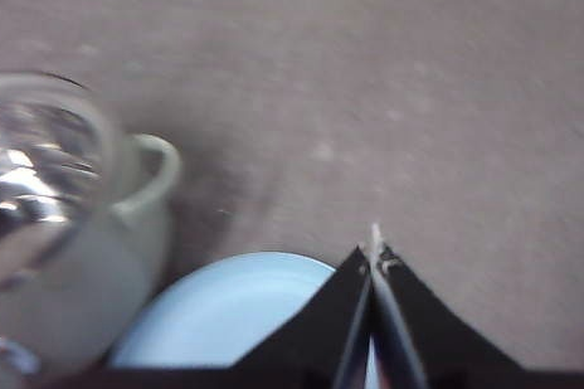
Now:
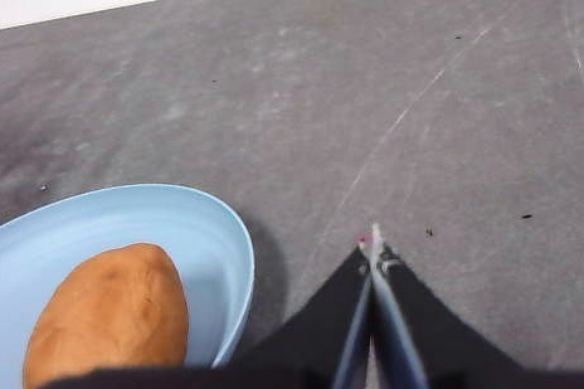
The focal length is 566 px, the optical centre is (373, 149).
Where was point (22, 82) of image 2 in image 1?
[192, 61]
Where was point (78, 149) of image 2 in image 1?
[246, 170]
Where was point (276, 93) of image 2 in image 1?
[410, 156]
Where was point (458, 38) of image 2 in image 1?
[580, 136]
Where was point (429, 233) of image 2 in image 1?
hidden
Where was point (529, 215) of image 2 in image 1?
out of view
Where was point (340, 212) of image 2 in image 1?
hidden
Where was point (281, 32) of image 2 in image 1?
[419, 67]
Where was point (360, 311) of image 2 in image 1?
on the gripper
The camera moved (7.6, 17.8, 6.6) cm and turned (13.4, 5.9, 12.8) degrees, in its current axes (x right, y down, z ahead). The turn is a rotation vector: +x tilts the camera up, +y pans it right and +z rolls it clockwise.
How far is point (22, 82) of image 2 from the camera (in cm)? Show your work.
Match in image 1: (192, 61)
Lens distortion: small
Corrected for the turn = (192, 61) rotated by (-13.4, -5.9, -12.8) degrees = (125, 243)
Disparity in y = 243 - 82 = 161 px
Pixels from centre = 243 - 149 = 94 px
Depth = (focal length * move down - pixels from centre * move ahead) / disparity = (566 * 17.8 - 94 * 6.6) / 161 = (10074.8 - 620.4) / 161 = 9454.4 / 161 = 58.7 cm
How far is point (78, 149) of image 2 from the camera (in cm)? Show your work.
Match in image 1: (246, 170)
Lens distortion: small
Corrected for the turn = (246, 170) rotated by (-13.4, -5.9, -12.8) degrees = (200, 345)
Disparity in y = 345 - 149 = 196 px
Pixels from centre = 345 - 149 = 196 px
Depth = (focal length * move down - pixels from centre * move ahead) / disparity = (566 * 17.8 - 196 * 6.6) / 196 = (10074.8 - 1293.6) / 196 = 8781.2 / 196 = 44.8 cm
